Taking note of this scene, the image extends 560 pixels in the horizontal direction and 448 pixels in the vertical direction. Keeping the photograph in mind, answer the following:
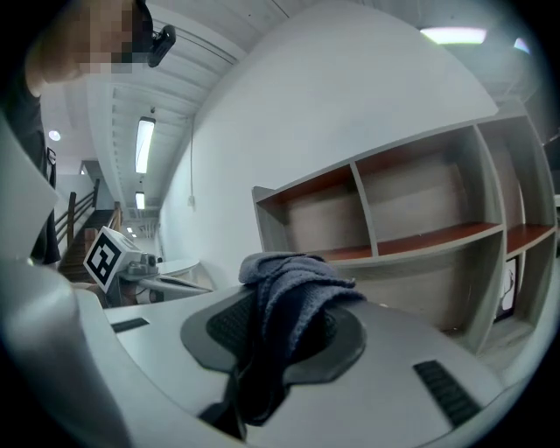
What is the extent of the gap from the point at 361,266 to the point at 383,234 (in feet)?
0.387

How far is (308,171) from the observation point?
466mm

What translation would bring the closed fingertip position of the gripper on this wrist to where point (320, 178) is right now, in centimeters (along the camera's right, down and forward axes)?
(11.5, -16.0, 21.2)

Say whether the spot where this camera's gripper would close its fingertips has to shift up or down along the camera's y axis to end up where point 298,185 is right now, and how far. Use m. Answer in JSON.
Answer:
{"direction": "up", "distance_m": 0.147}

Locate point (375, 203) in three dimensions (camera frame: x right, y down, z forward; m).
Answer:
(0.282, -0.049, 0.330)

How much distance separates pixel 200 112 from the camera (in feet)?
4.053

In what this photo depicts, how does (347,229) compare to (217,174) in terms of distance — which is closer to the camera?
(347,229)

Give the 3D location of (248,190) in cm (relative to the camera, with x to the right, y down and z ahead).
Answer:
(-15.2, -15.7, 67.5)

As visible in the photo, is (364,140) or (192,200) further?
(192,200)

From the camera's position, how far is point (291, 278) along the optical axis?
81 millimetres

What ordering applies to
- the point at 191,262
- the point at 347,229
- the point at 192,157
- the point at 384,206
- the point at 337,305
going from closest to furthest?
1. the point at 337,305
2. the point at 384,206
3. the point at 347,229
4. the point at 191,262
5. the point at 192,157

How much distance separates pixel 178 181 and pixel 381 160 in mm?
2240

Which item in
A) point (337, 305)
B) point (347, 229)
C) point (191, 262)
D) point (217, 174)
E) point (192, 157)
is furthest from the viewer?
point (192, 157)

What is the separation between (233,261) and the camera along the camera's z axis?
79.9 cm

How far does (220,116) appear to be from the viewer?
2.904 ft

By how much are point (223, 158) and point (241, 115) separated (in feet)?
1.021

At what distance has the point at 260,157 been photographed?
24.31 inches

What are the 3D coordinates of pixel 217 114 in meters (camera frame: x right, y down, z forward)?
(-0.536, -0.944, 0.930)

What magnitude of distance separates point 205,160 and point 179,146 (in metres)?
1.435

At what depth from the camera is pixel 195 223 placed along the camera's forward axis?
1.191 meters

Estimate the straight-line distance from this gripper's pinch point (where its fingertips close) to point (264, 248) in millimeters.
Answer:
324

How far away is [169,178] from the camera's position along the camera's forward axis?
226.5 centimetres

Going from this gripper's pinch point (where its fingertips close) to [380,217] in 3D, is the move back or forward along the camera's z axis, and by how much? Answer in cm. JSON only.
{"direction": "forward", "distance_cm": 21.9}

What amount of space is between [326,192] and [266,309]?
414 millimetres

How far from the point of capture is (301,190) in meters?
0.398

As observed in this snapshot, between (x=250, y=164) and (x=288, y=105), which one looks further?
(x=250, y=164)

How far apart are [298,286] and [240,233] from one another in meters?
0.700
